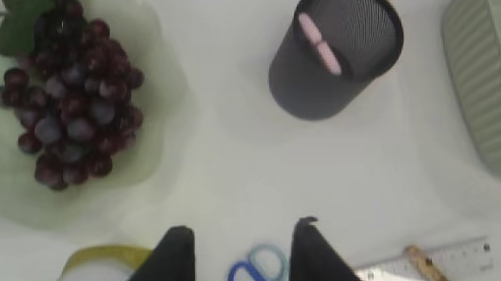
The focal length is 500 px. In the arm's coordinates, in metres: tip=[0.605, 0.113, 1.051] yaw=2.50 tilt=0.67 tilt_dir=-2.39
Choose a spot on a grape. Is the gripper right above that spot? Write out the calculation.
Grape: pixel (47, 129)
Where the gripper would land: (186, 275)
Offset right in the picture ≈ -0.102 m
Offset up in the picture ≈ 0.095 m
Picture right, in the arm's axes = (cos(yaw), sin(yaw)) = (cos(2.50), sin(2.50)) = (-0.801, 0.598)
Picture up, in the arm's axes = (-sin(yaw), cos(yaw)) = (-0.598, -0.801)
Move = offset right × picture right + offset up × picture up = -0.102 × (-0.801, 0.598) + 0.095 × (-0.598, -0.801) = (0.025, -0.137) m
Target = tip + move = (0.605, 0.113) + (0.025, -0.137) = (0.630, -0.024) m
Distance to move = √(0.025² + (-0.137)²) = 0.139 m
Lined up (within 0.02 m)? 0.139 ≥ 0.02, so no
